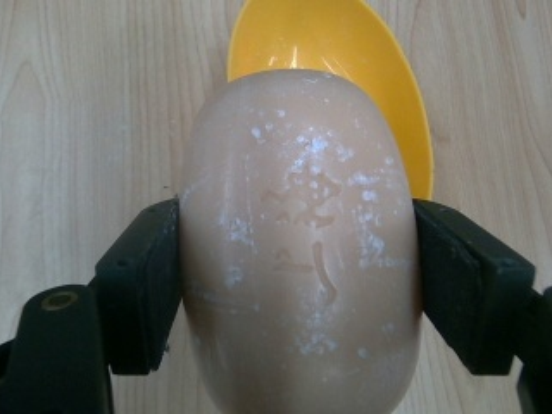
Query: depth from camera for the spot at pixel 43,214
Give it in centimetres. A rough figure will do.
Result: 19 cm.
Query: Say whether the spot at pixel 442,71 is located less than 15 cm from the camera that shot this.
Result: Nope.
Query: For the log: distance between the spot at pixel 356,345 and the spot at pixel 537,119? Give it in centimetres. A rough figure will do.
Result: 21 cm.
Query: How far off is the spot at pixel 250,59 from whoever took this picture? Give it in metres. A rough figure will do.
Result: 0.18 m.
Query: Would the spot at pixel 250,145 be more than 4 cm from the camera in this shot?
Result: Yep.
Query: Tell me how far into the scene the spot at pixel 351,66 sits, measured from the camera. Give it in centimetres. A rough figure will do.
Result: 19 cm.
